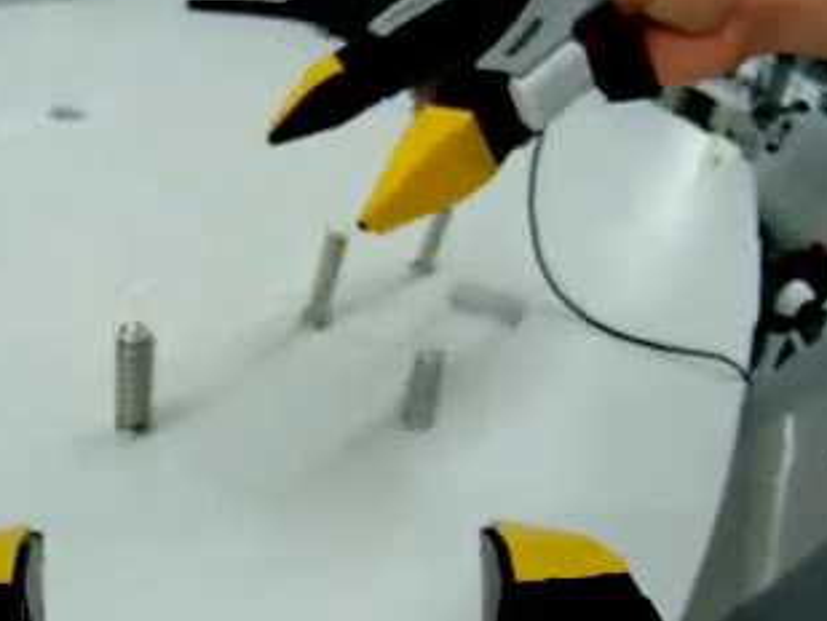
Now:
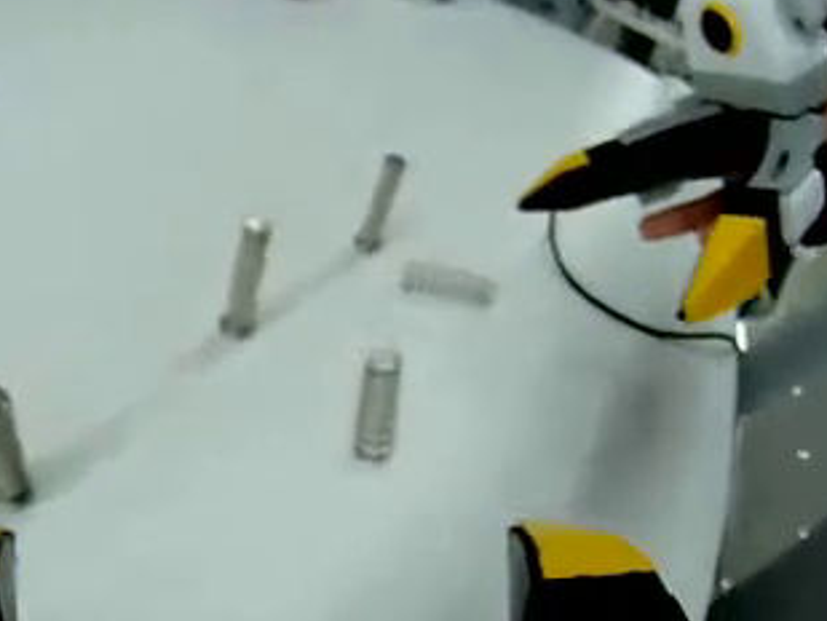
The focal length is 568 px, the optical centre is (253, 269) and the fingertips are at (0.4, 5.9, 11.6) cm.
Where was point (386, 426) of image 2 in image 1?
[429, 416]
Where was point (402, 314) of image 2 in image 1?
[448, 324]
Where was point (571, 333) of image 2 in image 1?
[587, 351]
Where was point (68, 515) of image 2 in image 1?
[161, 460]
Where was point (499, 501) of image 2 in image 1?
[514, 497]
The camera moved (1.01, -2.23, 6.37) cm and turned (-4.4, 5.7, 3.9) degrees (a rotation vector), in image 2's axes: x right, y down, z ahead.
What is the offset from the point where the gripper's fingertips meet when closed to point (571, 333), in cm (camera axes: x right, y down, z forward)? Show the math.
Match in image 1: (587, 351)
Lens distortion: too large to triangulate
Depth ≈ 29.5 cm
Right of the camera ≈ 18.7 cm
Down from the camera ≈ 3.8 cm
Offset = (right, down, depth) - fingertips = (18.7, 3.8, 29.5) - (0.4, 5.9, 11.6) = (18.3, -2.1, 17.9) cm
Between the fingers? no
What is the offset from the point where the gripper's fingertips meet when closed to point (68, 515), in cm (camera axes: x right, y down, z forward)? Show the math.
Match in image 1: (161, 460)
Lens distortion: too large to triangulate
Depth ≈ 17.5 cm
Right of the camera ≈ -6.4 cm
Down from the camera ≈ 8.5 cm
Offset = (right, down, depth) - fingertips = (-6.4, 8.5, 17.5) - (0.4, 5.9, 11.6) = (-6.8, 2.6, 5.9) cm
Between the fingers? no
